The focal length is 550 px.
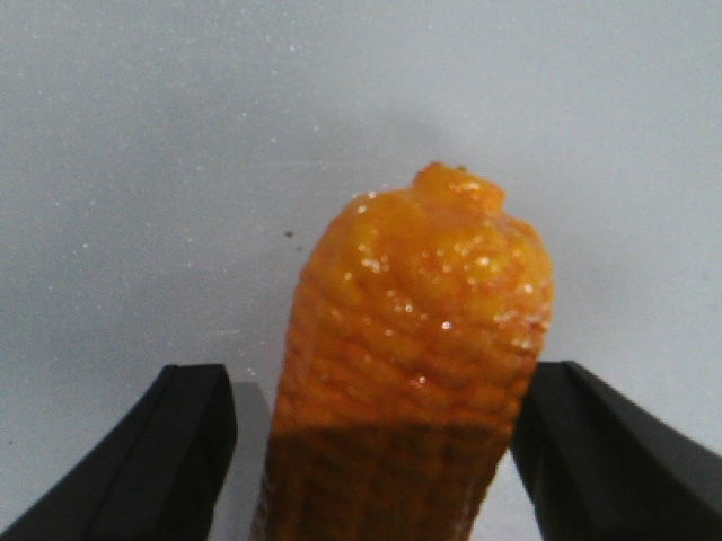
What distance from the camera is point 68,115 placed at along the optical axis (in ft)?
0.40

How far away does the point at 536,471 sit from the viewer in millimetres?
95

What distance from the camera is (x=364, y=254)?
0.09 metres

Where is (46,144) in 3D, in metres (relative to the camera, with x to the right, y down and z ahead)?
(-0.068, -0.025, 0.123)

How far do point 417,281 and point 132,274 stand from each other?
2.86 inches

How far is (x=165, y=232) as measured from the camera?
12.6cm

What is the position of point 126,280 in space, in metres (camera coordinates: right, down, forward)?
(-0.052, 0.005, 0.127)

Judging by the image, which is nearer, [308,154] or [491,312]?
[491,312]

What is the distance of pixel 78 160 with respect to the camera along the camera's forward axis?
0.12 m

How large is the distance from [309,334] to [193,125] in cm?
6.1

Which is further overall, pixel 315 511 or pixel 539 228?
pixel 539 228

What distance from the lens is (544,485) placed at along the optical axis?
91mm

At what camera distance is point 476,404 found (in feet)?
0.29

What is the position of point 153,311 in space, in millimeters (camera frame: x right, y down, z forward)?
(-47, 12, 128)

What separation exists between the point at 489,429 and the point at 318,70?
0.08m

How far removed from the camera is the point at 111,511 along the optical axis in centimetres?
7.3

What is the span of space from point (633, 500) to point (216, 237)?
9.4cm

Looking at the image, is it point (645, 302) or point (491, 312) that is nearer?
point (491, 312)

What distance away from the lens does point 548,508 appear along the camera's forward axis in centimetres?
8.9

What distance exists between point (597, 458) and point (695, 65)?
95 millimetres

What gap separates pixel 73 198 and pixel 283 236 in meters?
0.05
